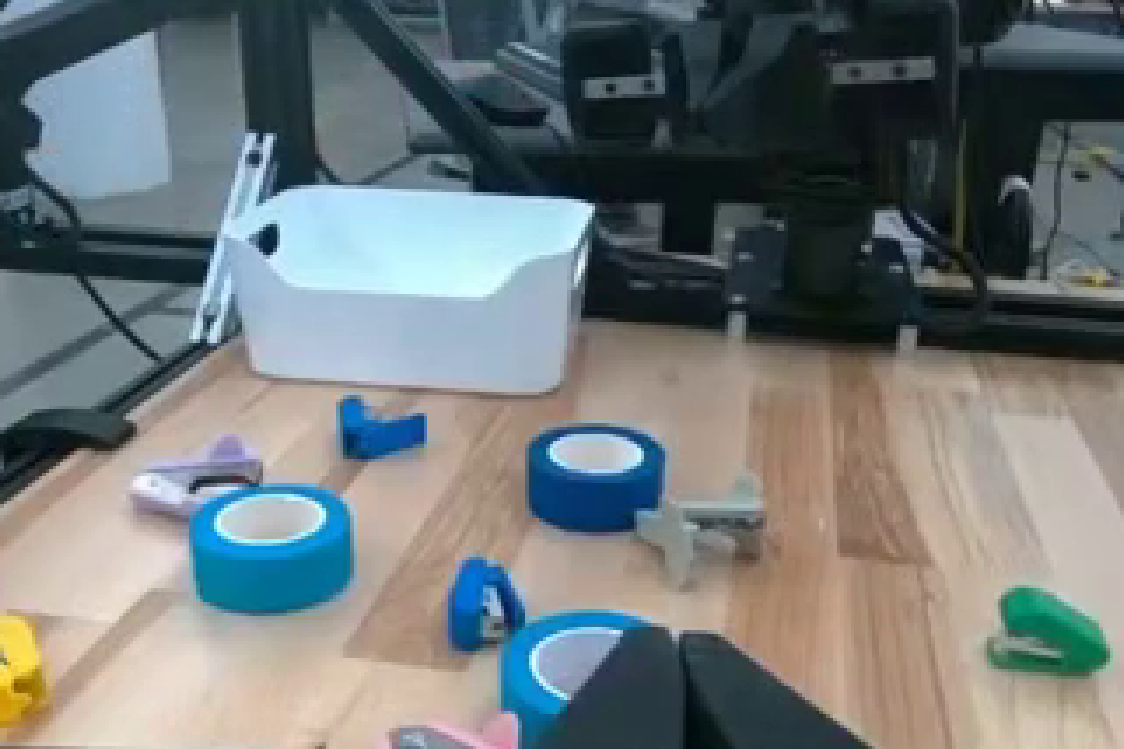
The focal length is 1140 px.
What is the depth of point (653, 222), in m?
1.056
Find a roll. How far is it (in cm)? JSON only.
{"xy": [274, 558], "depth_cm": 42.1}
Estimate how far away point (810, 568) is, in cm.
47.0
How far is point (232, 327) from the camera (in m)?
0.699
